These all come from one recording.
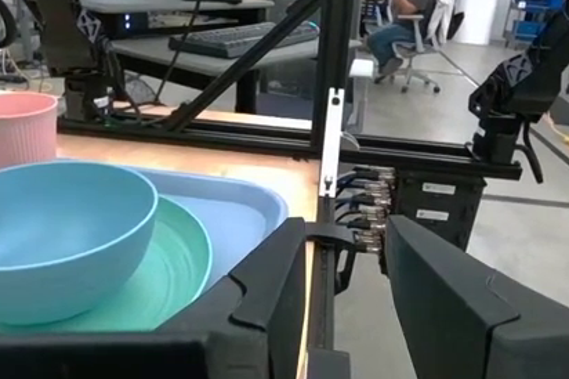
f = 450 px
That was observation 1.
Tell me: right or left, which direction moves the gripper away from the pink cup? Right.
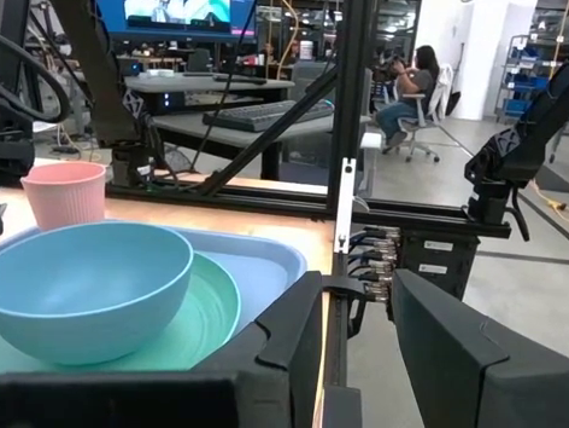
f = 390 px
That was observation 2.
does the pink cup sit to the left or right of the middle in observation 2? Left.
